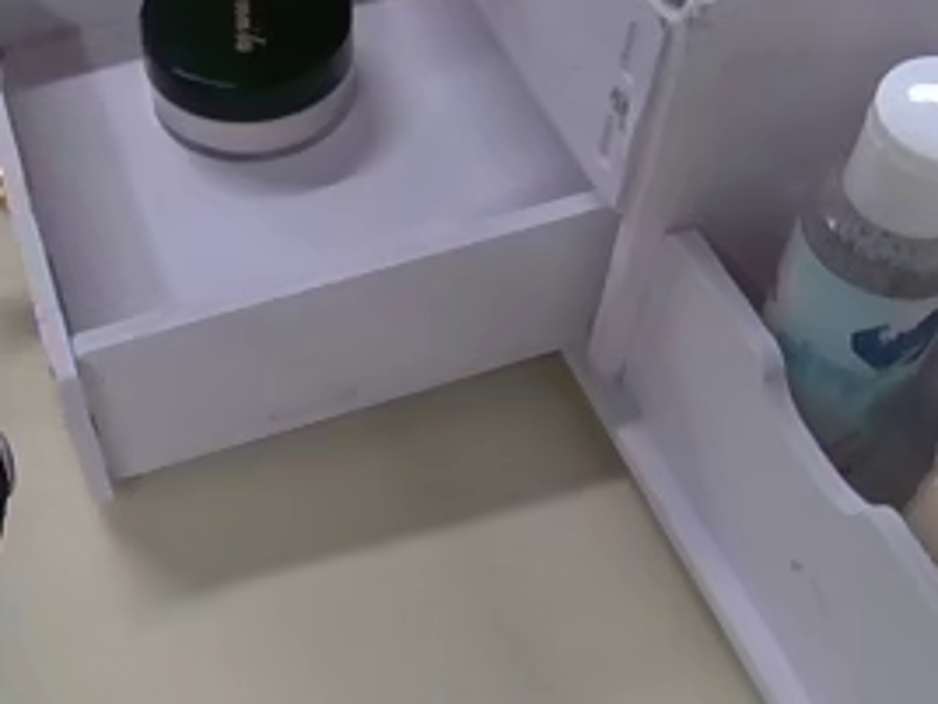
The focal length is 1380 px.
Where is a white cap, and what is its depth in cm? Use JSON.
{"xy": [936, 141], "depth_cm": 21.8}
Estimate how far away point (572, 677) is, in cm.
28.6
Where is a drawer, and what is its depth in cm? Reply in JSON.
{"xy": [229, 302], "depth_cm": 26.5}
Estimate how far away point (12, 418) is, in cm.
31.8
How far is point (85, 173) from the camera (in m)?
0.346
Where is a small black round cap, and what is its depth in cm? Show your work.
Position in the image: (243, 22)
Opposite edges: (141, 33), (348, 33)
Apparent size = 348 - 141 = 207 px
Actual size: about 5.0 cm
Distance from the camera = focal length * actual size / apparent size = 1380 * 5.0 / 207 = 33.3 cm
